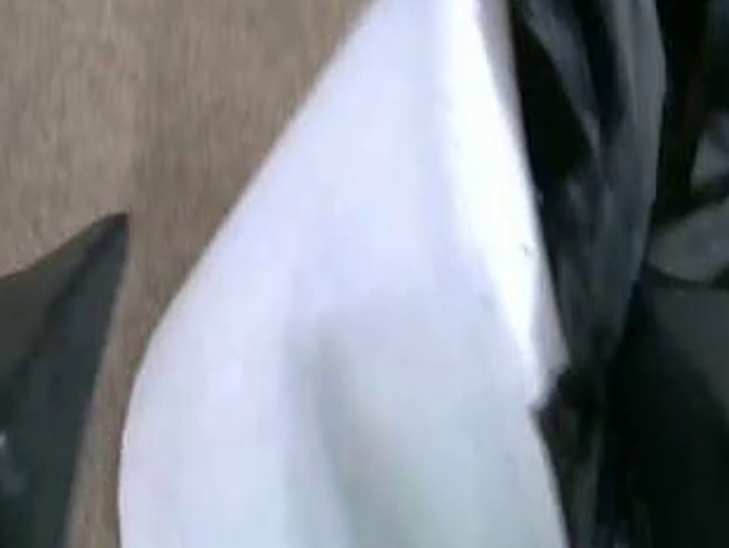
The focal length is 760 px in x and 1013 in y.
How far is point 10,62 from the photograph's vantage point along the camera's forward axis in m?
0.354

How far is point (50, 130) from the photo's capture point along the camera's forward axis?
14.11 inches

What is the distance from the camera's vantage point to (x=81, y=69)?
377 mm

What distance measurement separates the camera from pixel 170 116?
0.407 meters

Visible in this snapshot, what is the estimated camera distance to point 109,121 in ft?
1.252

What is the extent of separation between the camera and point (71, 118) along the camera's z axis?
36.7cm

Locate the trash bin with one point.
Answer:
(351, 473)
